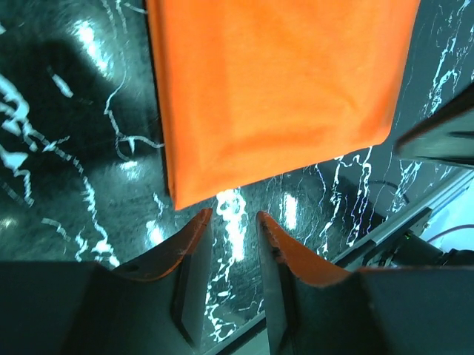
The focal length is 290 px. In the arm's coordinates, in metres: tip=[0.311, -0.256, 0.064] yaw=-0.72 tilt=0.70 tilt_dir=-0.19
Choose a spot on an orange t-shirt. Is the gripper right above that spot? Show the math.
Orange t-shirt: at (277, 86)
Going straight down, the gripper lands at: (193, 182)
Error right in the image: about 0.059 m
Error up in the image: about 0.051 m
Image right, in the arm's axes = (cos(yaw), sin(yaw)) = (cos(-0.72), sin(-0.72)) = (0.752, -0.659)
Image up, in the arm's axes = (-sin(yaw), cos(yaw)) = (0.659, 0.752)
Move = error right * image right + error up * image up = 0.059 * (0.752, -0.659) + 0.051 * (0.659, 0.752) = (0.078, -0.001) m
New position = tip + move = (0.311, -0.256) + (0.078, -0.001) = (0.389, -0.257) m
Distance to move = sqrt(0.078^2 + (-0.001)^2) = 0.078 m
Lined up (within 0.02 m)? 0.078 >= 0.02, so no
